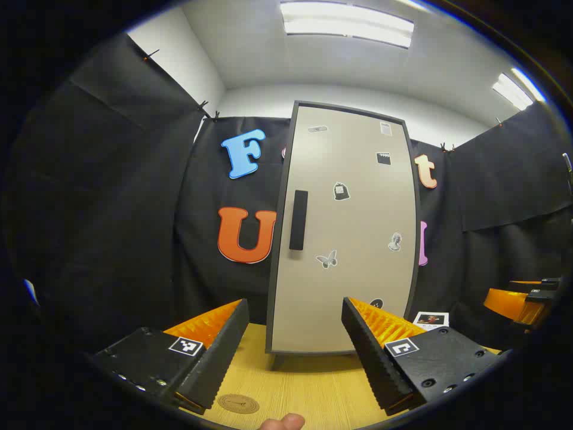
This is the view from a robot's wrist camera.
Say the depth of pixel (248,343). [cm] 53.8 cm
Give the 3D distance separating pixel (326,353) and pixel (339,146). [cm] 63.1 cm
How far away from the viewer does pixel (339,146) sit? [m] 0.475 m
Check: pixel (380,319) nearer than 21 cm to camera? Yes
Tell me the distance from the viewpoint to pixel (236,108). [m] 1.616 m
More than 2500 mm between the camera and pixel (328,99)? No
